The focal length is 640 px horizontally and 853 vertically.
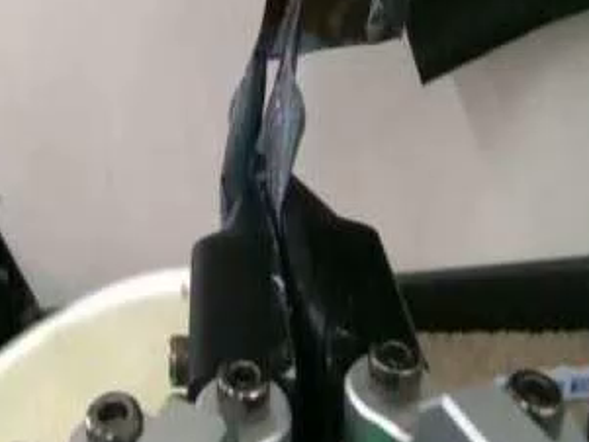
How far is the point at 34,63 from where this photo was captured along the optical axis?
649 mm

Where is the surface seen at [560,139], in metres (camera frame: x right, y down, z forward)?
(0.187, -0.044, 0.485)

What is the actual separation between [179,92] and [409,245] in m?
0.235

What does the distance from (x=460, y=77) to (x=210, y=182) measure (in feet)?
0.835

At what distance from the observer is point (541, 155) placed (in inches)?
19.51

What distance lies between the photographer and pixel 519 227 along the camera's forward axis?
53.2 cm

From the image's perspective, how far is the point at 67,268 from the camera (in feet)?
2.647

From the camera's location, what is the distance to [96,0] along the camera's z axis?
57.7cm

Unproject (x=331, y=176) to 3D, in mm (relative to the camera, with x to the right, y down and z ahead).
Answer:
(30, -29, 572)

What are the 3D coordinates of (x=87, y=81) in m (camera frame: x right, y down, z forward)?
(-0.215, -0.108, 0.632)

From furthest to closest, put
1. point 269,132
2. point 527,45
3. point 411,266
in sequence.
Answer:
point 411,266
point 527,45
point 269,132

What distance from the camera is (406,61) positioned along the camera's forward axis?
0.496 meters

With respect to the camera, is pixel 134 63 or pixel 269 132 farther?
pixel 134 63

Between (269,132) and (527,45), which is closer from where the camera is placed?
(269,132)

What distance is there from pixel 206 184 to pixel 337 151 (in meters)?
0.147

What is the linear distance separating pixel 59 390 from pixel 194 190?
349 millimetres

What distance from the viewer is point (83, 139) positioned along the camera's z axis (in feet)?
2.219

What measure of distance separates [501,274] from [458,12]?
7.77 inches

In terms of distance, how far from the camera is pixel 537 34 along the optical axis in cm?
45.3

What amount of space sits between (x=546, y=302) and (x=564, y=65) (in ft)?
0.519

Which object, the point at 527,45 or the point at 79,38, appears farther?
the point at 79,38

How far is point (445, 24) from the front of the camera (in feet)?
1.412

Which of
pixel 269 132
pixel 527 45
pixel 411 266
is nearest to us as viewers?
pixel 269 132
